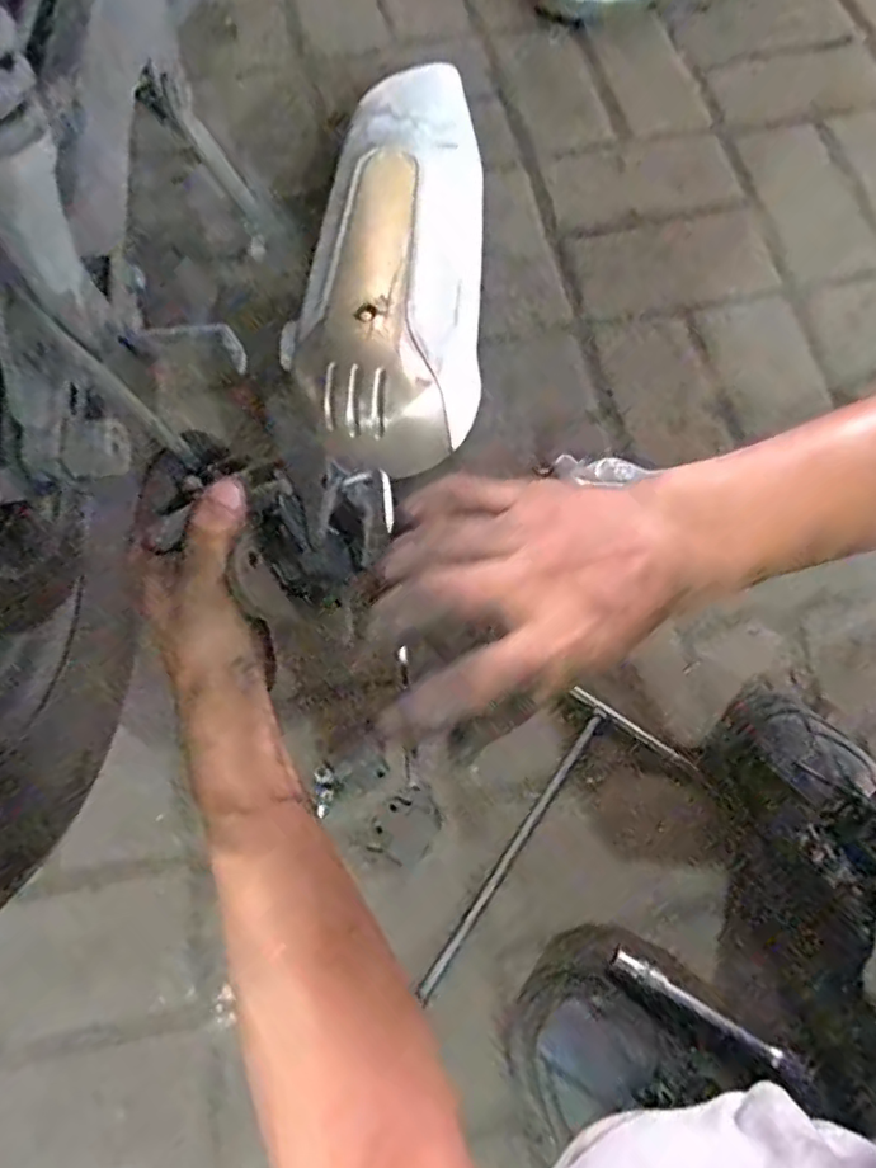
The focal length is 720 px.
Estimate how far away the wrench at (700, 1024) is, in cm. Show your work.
Opposite edges: (609, 963), (804, 1086)
True span parallel to the image plane ~ 16.5 cm
Apparent span = sqrt((804 - 609)**2 + (1086 - 963)**2) = 231 px
Distance from the camera = focal length * true span / apparent span = 720 * 16.5 / 231 = 51.4 cm
